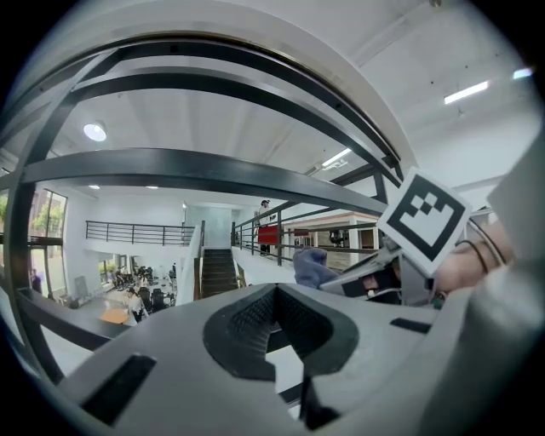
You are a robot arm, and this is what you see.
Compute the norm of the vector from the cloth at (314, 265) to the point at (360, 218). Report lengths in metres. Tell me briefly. Approximately 1.3 m.
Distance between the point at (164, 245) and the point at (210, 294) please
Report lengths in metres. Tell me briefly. Looks like 3.4 m.
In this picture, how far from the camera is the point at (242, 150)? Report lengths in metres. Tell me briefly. It's about 4.3 m away.
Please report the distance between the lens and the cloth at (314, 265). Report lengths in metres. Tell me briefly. Estimated at 0.2 m.
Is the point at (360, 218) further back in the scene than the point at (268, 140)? no
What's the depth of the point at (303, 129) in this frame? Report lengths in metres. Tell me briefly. Close to 3.2 m.
